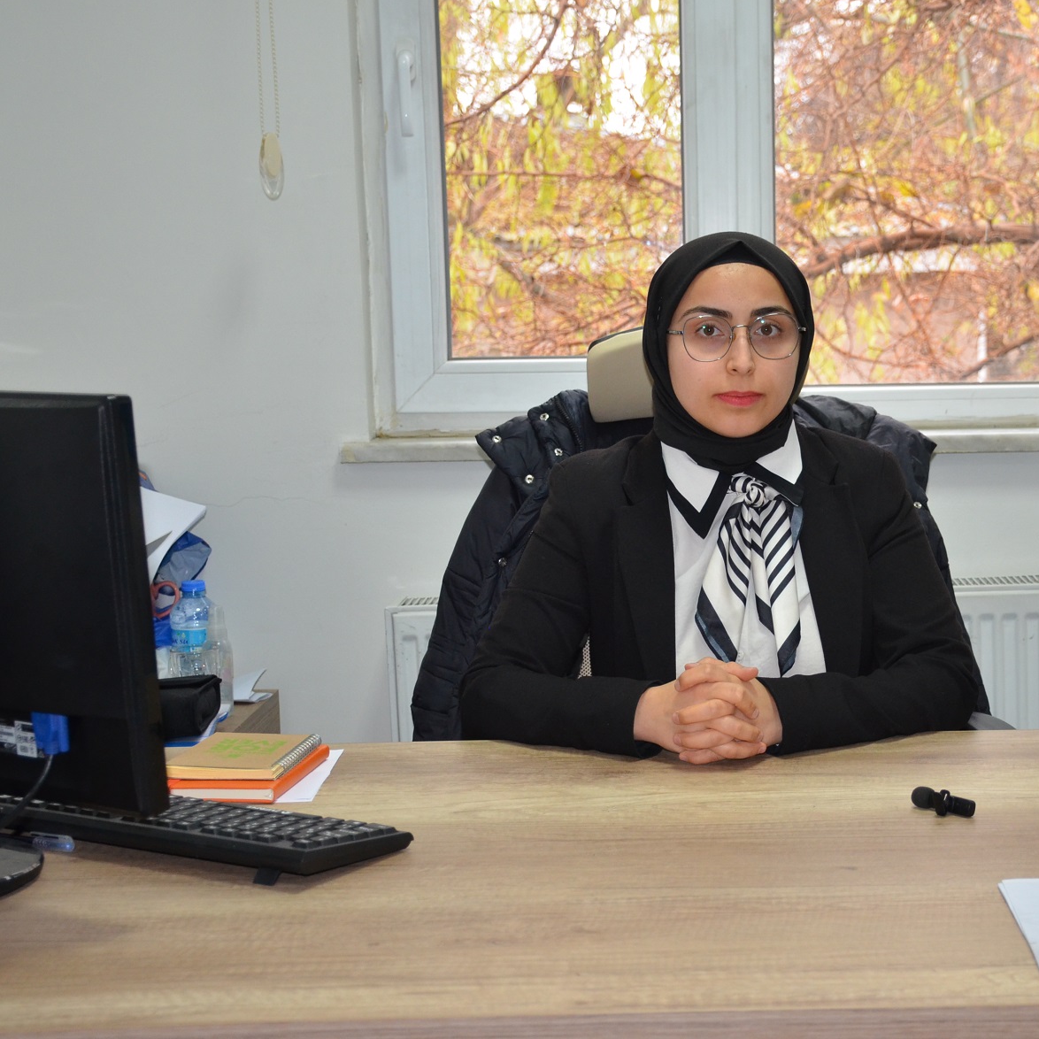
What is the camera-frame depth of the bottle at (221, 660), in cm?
243.0
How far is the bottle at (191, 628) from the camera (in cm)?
248.0
